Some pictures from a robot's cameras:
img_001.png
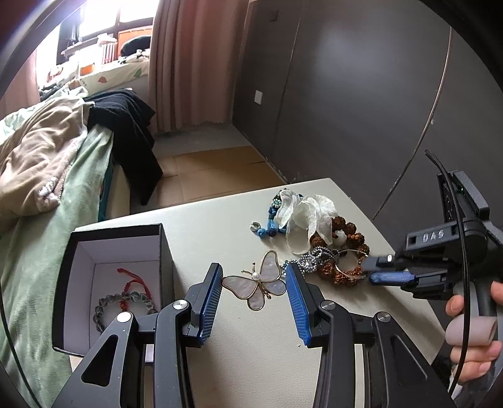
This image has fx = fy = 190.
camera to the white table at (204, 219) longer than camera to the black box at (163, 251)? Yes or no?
Yes.

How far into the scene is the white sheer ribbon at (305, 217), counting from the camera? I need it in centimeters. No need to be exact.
24cm.

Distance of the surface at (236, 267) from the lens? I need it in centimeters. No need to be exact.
20cm.

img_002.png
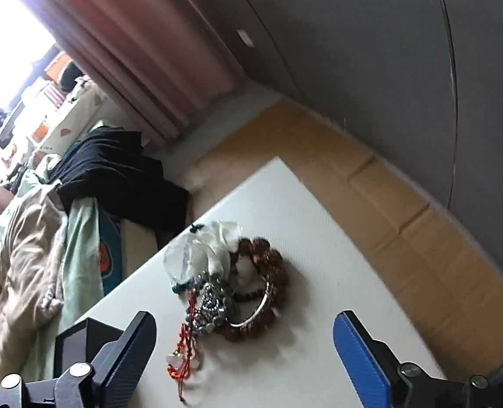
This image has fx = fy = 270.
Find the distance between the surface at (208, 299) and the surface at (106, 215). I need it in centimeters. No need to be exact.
71cm.

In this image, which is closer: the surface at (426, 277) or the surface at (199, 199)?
The surface at (426, 277).

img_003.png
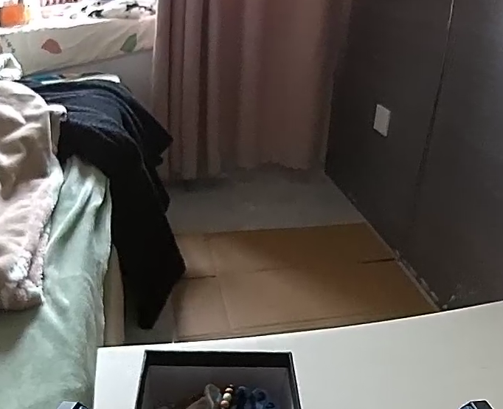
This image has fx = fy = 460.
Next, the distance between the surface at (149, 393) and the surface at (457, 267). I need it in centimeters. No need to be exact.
97cm.

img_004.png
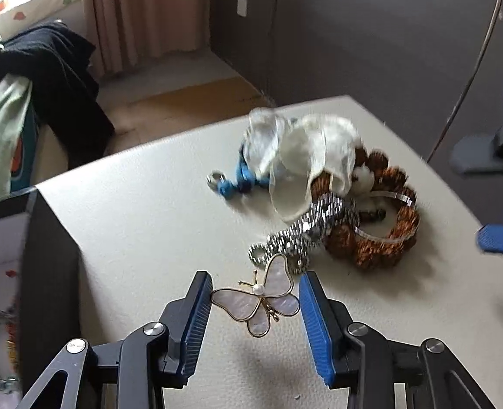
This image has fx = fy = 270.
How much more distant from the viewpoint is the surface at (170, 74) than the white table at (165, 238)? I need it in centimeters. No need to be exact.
109cm.

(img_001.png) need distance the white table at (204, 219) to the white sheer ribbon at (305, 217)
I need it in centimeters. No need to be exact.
13cm.

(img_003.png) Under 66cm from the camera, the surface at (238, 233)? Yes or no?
No.

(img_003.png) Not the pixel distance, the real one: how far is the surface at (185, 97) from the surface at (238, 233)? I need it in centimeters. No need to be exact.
52cm.

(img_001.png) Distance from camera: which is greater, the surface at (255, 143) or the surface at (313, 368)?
The surface at (255, 143).

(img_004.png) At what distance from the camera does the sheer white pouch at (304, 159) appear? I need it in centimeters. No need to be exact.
18cm.

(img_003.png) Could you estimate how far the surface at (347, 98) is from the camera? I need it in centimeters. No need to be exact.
166cm.

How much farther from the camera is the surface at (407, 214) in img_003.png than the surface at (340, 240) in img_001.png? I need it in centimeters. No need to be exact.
107cm.

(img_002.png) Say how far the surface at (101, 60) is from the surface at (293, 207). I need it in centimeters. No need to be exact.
142cm.

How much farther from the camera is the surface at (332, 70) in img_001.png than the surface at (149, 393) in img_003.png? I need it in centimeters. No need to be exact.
27cm.

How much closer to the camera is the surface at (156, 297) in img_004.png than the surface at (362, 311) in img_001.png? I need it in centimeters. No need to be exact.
4cm.

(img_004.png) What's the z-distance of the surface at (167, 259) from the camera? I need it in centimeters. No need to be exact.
15cm.

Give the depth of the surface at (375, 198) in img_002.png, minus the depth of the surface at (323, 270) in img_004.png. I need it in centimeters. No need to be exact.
58cm.

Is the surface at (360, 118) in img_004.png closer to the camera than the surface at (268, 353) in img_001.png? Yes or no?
No.

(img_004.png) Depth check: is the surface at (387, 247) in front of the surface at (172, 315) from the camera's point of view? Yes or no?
No.

